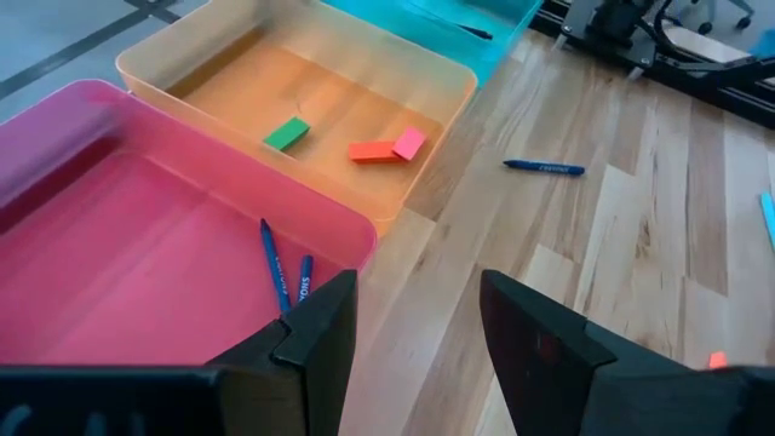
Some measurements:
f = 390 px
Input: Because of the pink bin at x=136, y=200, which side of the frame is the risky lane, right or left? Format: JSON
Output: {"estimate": "left"}
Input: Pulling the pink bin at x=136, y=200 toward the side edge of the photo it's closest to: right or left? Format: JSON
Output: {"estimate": "left"}
